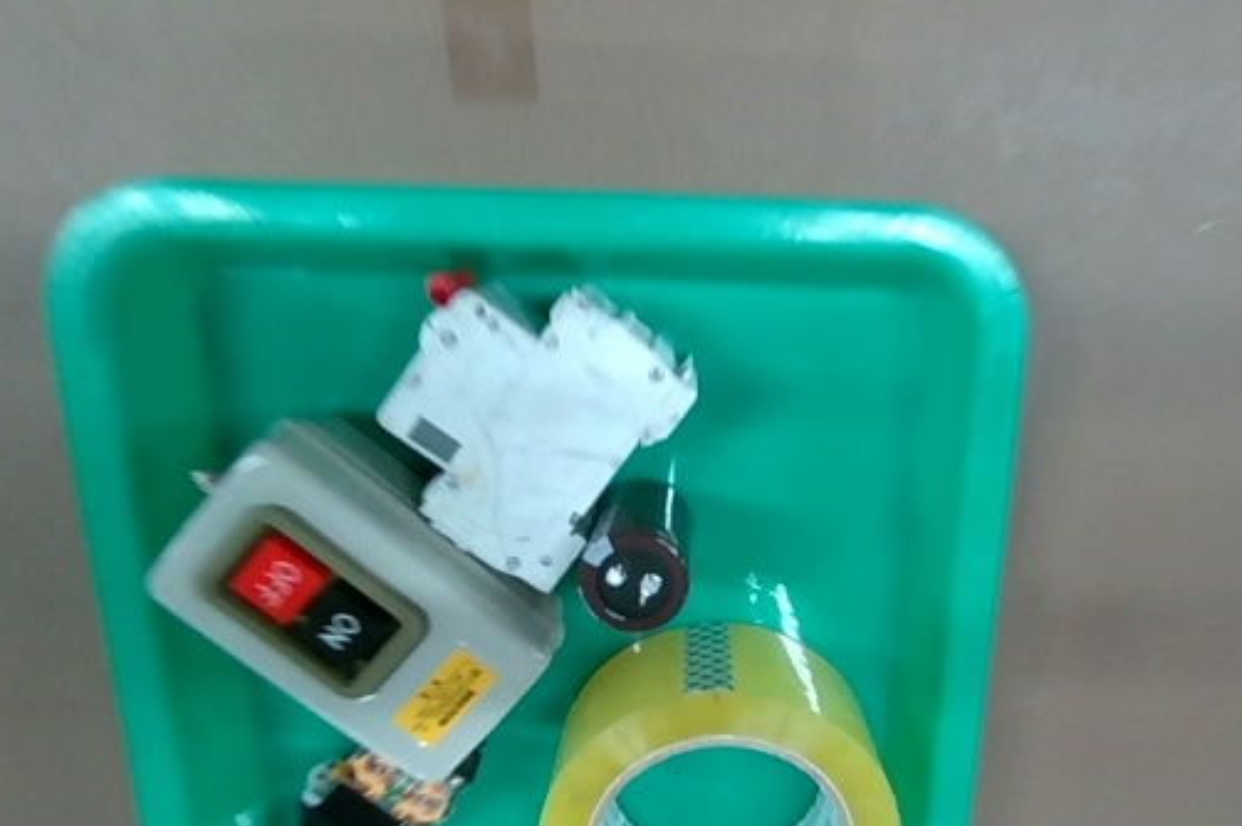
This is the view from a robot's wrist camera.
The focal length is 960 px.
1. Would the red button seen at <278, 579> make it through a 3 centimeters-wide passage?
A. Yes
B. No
A
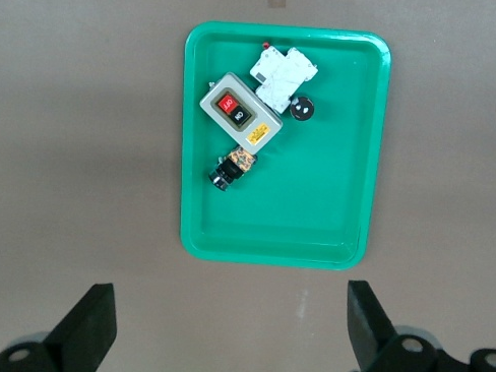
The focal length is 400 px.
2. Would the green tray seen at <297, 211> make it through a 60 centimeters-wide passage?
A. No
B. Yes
B
